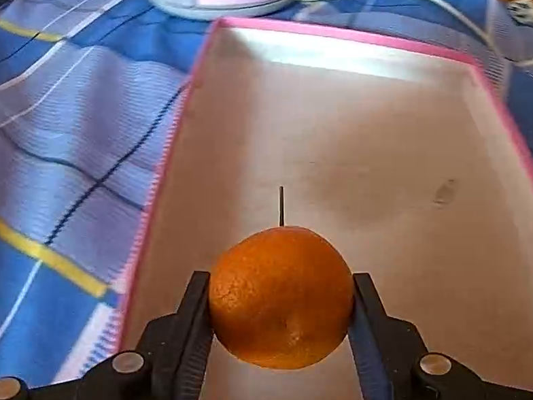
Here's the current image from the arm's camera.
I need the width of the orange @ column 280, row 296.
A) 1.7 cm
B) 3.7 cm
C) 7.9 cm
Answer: B)
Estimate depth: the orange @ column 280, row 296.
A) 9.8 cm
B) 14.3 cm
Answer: A)
